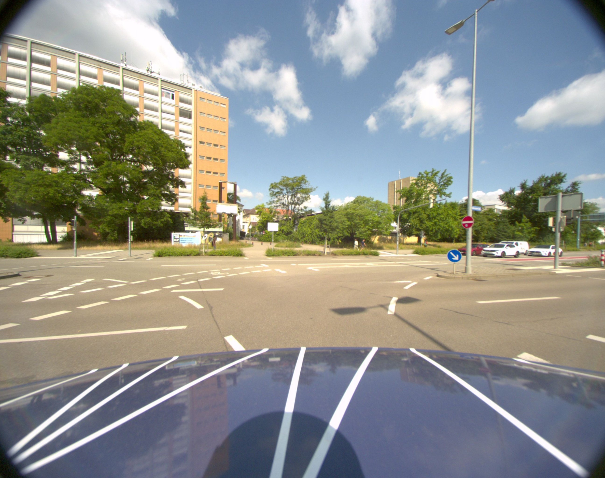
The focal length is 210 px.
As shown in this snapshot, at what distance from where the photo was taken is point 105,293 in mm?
6692

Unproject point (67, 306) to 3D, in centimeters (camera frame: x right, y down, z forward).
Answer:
(-597, 164, 536)

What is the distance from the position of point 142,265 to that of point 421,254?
27.7 metres

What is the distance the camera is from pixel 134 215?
2638 cm

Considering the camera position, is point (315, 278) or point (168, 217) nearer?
point (315, 278)

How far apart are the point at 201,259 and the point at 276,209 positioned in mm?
37863

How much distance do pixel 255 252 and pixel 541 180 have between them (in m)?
75.5

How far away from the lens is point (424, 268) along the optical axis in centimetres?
1313

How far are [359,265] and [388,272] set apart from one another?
3.61 meters

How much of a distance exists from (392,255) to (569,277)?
14.5 metres

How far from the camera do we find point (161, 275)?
10.2 meters

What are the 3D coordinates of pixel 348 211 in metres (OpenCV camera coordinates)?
(6.60, -4.43, 31.52)

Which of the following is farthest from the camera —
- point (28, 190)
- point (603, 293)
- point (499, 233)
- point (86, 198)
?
point (499, 233)

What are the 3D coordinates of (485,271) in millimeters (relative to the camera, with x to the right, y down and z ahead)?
(9380, 1554, 10988)

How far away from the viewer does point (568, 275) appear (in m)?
10.5

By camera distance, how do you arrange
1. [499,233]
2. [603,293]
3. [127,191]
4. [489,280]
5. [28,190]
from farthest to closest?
[499,233], [127,191], [28,190], [489,280], [603,293]

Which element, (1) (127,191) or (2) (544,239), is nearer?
(1) (127,191)

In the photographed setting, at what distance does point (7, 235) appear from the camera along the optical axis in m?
31.0

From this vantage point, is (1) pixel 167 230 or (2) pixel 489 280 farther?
(1) pixel 167 230

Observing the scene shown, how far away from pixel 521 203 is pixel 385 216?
5328 cm

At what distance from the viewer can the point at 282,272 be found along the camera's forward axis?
11.4 meters

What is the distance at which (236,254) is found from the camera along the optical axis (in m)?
20.0

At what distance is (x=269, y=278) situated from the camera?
9.54 m
